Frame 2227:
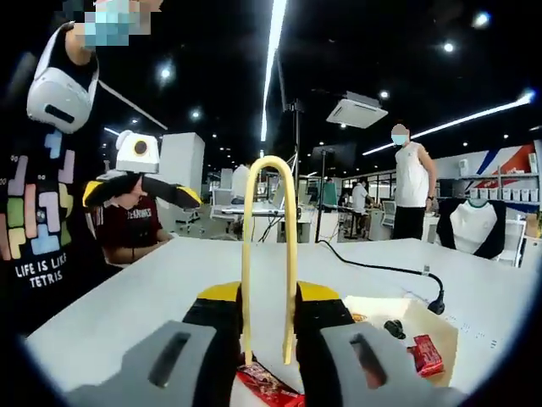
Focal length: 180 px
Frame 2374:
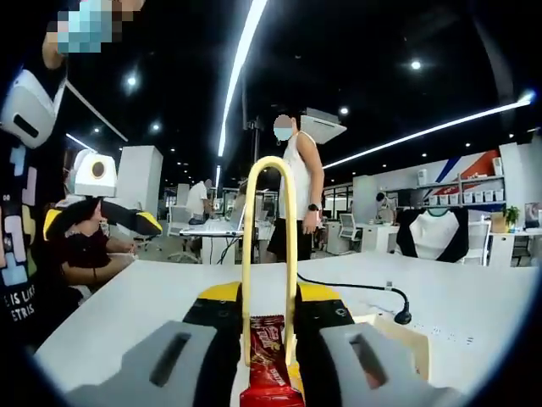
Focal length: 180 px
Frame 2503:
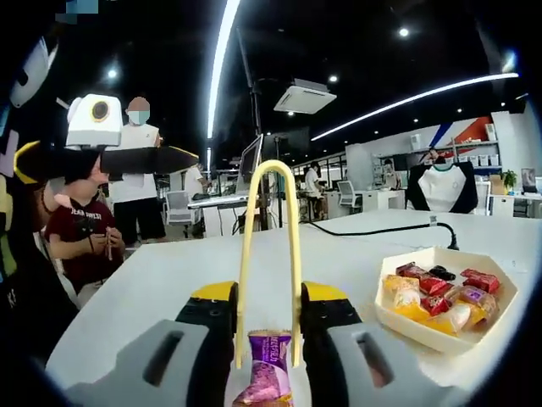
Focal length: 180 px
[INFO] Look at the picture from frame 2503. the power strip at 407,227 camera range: 0.30 meters
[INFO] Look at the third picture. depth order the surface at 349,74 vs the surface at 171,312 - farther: the surface at 349,74
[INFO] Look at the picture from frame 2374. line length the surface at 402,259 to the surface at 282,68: 2.66 meters
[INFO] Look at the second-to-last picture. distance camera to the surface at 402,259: 0.65 meters
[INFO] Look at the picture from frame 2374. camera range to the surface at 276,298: 0.37 meters
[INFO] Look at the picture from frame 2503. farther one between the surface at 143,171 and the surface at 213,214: the surface at 213,214
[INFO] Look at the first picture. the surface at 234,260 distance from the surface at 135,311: 0.30 meters
